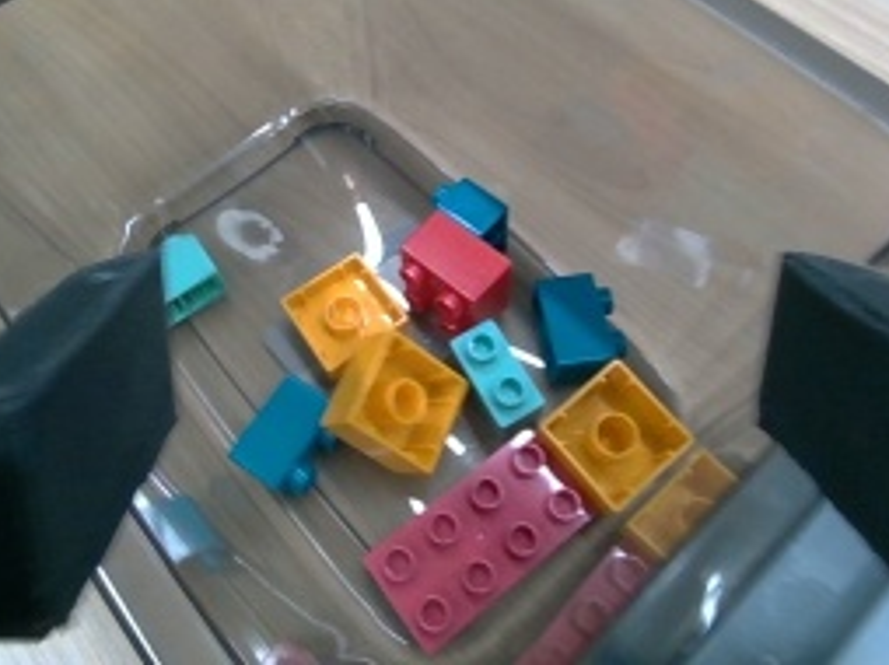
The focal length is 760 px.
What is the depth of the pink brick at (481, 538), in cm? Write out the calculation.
Real span ≈ 5.9 cm
Edge pixels: (395, 607), (557, 479)
Span in pixels = √((557 − 395)² + (607 − 479)²) = 206 px
Depth = focal length × real span / span in pixels = 760 × 5.9 / 206 = 21.8 cm
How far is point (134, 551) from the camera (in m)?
0.115
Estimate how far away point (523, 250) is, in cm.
27.7
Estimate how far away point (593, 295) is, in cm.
25.2
